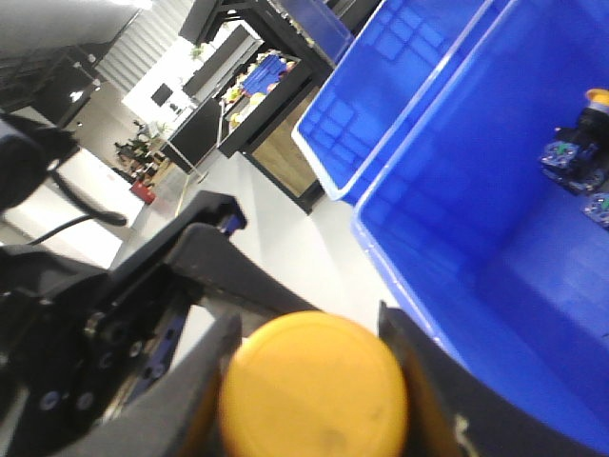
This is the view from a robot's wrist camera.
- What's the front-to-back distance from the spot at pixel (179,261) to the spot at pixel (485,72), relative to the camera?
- 26.8 centimetres
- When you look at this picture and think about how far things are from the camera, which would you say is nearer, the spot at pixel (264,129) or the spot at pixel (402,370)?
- the spot at pixel (402,370)
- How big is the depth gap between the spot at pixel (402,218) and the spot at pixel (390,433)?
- 39.4 centimetres
